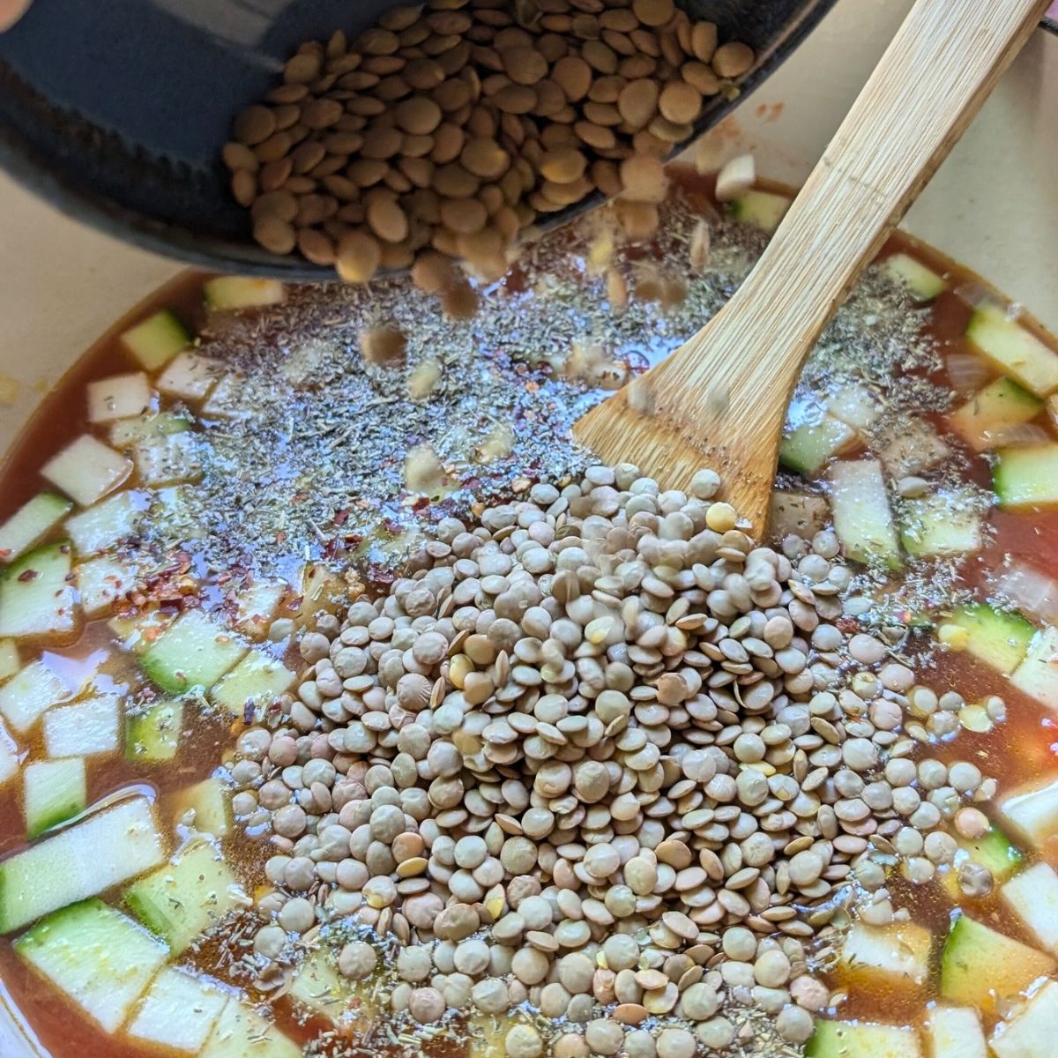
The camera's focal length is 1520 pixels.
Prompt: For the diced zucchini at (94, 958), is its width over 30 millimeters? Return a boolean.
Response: false

